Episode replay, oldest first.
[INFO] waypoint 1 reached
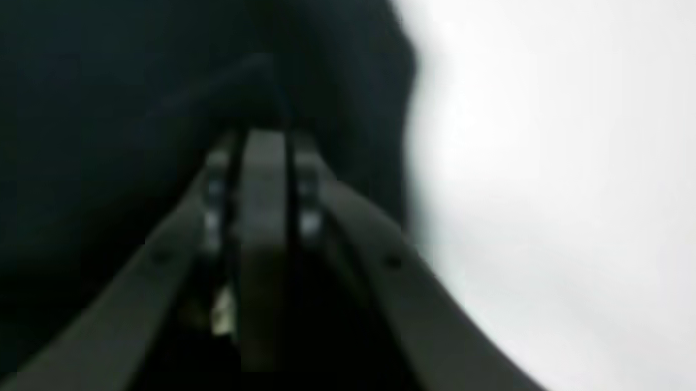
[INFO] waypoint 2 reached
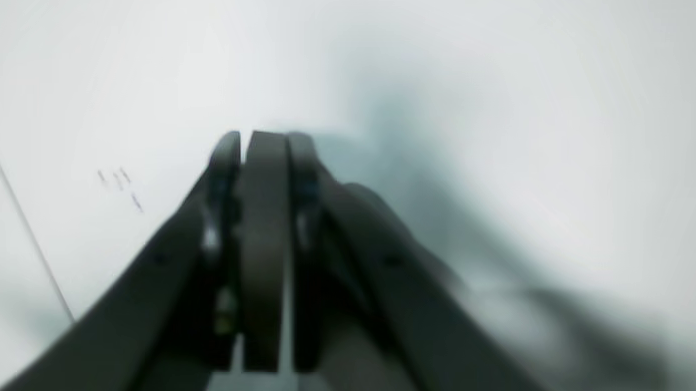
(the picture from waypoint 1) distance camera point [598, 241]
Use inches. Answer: 8.3 inches.
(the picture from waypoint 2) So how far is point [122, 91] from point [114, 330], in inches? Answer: 4.1 inches.
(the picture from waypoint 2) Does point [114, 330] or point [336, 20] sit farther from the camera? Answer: Point [336, 20].
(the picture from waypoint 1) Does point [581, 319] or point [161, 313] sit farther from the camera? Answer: Point [581, 319].
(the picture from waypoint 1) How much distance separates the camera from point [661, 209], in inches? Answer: 8.4 inches.
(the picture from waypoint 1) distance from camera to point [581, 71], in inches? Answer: 8.3 inches.
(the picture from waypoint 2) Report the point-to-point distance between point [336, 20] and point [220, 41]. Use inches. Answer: 1.2 inches.
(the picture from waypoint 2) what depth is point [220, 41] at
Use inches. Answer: 5.8 inches.
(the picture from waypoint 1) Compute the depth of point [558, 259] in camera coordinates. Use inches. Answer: 8.2 inches.
